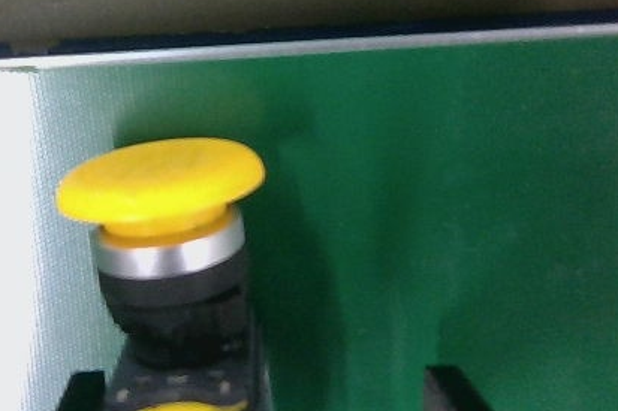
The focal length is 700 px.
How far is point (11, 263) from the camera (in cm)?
16.1
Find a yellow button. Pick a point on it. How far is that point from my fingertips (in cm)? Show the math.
Where the fingertips would meet: pixel (262, 398), depth ~ 16.0 cm
Yellow button: pixel (159, 189), depth ~ 12.9 cm
Ahead = object depth - fingertip depth = 12.9 - 16.0 = -3.1 cm
Right of the fingertips ~ -2.1 cm
Down from the fingertips ~ -5.0 cm
Total distance = sqrt(ahead**2 + right**2 + down**2) = sqrt((-3.1)**2 + (-2.1)**2 + (-5.0)**2) = 6.2 cm
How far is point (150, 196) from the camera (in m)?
0.128
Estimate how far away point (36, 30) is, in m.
0.217
